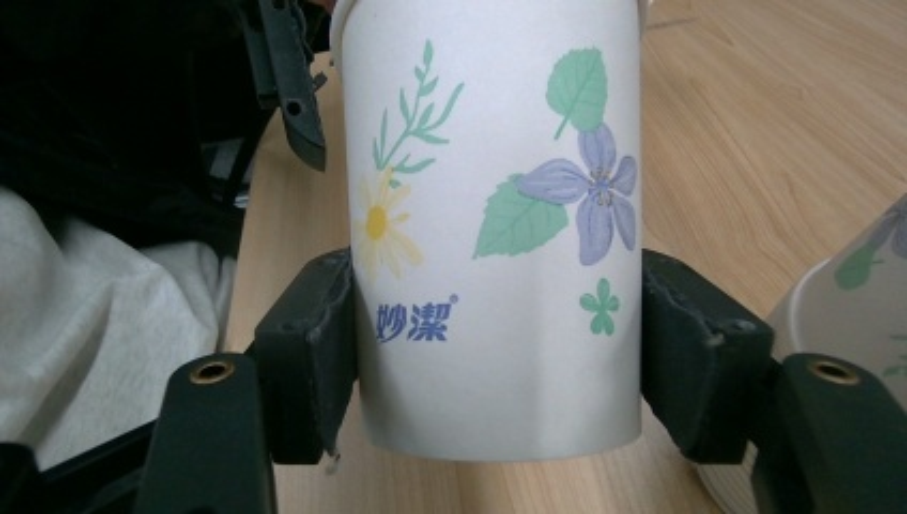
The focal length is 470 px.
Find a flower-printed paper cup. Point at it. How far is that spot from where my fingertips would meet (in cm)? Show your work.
Where the fingertips would meet: pixel (489, 283), depth: about 11.2 cm
Flower-printed paper cup: pixel (497, 234), depth: about 7.1 cm
Forward = object depth - fingertip depth = 7.1 - 11.2 = -4.1 cm
Right of the fingertips: about -0.2 cm
Down from the fingertips: about -1.0 cm
Distance = sqrt(forward^2 + right^2 + down^2) = sqrt((-4.1)^2 + (-0.2)^2 + (-1.0)^2) = 4.2 cm
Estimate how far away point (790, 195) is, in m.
0.280
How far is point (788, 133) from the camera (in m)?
0.314
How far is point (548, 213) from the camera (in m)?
0.071
